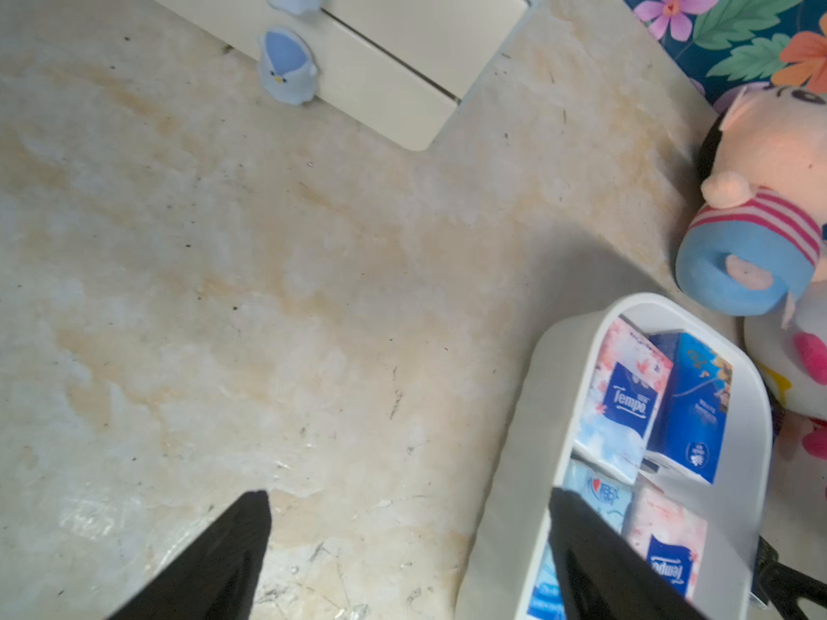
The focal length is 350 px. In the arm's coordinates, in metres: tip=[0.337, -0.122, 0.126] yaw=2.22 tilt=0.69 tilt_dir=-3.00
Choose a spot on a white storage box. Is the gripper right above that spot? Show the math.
White storage box: at (512, 535)
Spot straight below the gripper: (346, 429)
Error right in the picture ≈ 0.080 m
Error up in the picture ≈ -0.049 m
Picture right, in the arm's axes = (cos(yaw), sin(yaw)) = (cos(2.22), sin(2.22)) = (-0.605, 0.797)
Picture up, in the arm's axes = (-sin(yaw), cos(yaw)) = (-0.797, -0.605)
Move = error right * picture right + error up * picture up = 0.080 * (-0.605, 0.797) + (-0.049) * (-0.797, -0.605) = (-0.009, 0.093) m
Goal = tip + move = (0.337, -0.122) + (-0.009, 0.093) = (0.328, -0.029) m
Length of the move = sqrt((-0.009)^2 + 0.093^2) = 0.093 m
Lined up (within 0.02 m)? 0.093 >= 0.02, so no
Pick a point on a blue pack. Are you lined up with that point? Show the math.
Blue pack: at (688, 433)
Spot straight below the gripper: (346, 429)
Error right in the picture ≈ 0.187 m
Error up in the picture ≈ -0.005 m
Picture right, in the arm's axes = (cos(yaw), sin(yaw)) = (cos(2.22), sin(2.22)) = (-0.605, 0.797)
Picture up, in the arm's axes = (-sin(yaw), cos(yaw)) = (-0.797, -0.605)
Move = error right * picture right + error up * picture up = 0.187 * (-0.605, 0.797) + (-0.005) * (-0.797, -0.605) = (-0.109, 0.152) m
Goal = tip + move = (0.337, -0.122) + (-0.109, 0.152) = (0.228, 0.030) m
Length of the move = sqrt((-0.109)^2 + 0.152^2) = 0.187 m
Lined up (within 0.02 m)? 0.187 >= 0.02, so no
